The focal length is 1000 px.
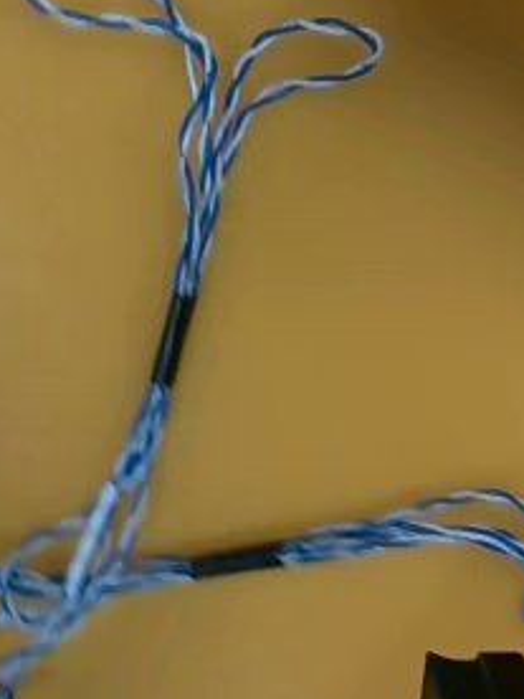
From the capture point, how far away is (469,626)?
0.232 metres

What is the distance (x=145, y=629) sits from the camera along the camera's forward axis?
22.4 cm

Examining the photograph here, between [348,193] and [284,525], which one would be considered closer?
[348,193]

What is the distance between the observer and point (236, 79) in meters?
0.182

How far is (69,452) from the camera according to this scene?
0.206 metres

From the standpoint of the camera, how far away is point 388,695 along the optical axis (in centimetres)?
23.6

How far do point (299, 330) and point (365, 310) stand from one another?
0.045 feet

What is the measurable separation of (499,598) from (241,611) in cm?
5.6

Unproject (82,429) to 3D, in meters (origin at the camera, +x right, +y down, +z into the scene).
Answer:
(-0.036, 0.016, 0.205)

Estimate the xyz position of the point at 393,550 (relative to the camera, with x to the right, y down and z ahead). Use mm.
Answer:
(28, 42, 223)

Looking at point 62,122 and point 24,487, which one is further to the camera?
point 24,487

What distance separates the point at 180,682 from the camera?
0.230m

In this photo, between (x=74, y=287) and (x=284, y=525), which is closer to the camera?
(x=74, y=287)

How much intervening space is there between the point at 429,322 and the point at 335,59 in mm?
56

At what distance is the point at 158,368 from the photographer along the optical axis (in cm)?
19.9

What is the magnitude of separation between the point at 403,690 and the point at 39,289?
12.1cm

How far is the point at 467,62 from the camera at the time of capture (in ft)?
0.608

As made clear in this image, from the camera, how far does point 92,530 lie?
0.212 meters

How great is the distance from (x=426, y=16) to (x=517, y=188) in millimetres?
38

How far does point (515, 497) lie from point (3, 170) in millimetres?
125

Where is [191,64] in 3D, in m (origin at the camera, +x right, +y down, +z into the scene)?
(-0.013, -0.053, 0.180)
